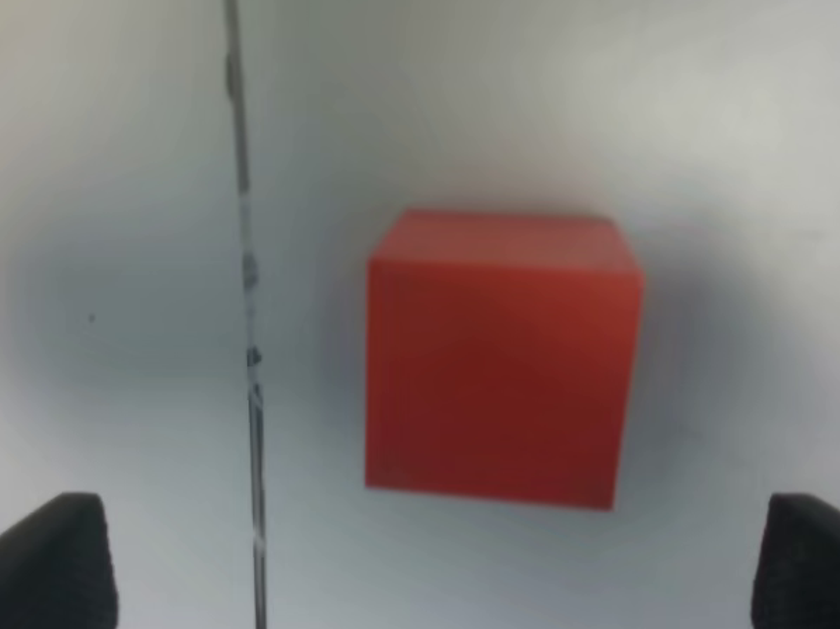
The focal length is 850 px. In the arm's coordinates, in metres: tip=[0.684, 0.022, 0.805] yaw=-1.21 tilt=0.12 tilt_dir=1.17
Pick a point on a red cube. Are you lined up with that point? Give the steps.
Red cube: at (502, 360)
Spot straight below the gripper: (444, 486)
Offset right in the picture: about 0.008 m
Offset up in the picture: about 0.021 m
Picture right, in the arm's axes = (cos(yaw), sin(yaw)) = (cos(-1.21), sin(-1.21)) = (0.353, -0.936)
Picture up, in the arm's axes = (-sin(yaw), cos(yaw)) = (0.936, 0.353)
Move = offset right * picture right + offset up * picture up = 0.008 * (0.353, -0.936) + 0.021 * (0.936, 0.353) = (0.022, 0.000) m
New position = tip + move = (0.684, 0.022) + (0.022, 0.000) = (0.706, 0.022) m
Length of the move = sqrt(0.022^2 + 0.000^2) = 0.022 m
Lined up (within 0.02 m)? 0.022 >= 0.02, so no
